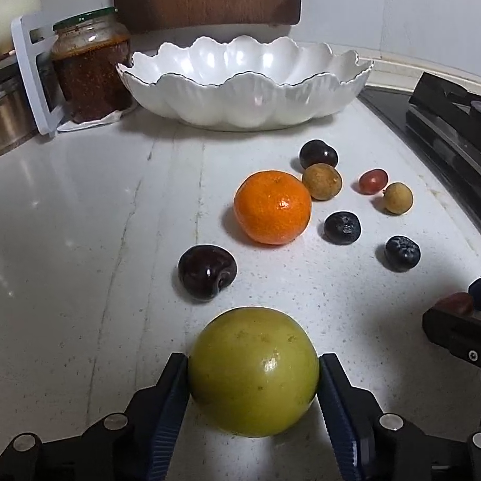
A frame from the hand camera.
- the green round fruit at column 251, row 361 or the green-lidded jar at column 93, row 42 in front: The green round fruit.
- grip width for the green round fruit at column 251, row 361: 4.3 cm.
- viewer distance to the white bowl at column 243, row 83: 21.4 cm.
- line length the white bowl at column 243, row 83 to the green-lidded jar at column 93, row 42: 21.5 cm.
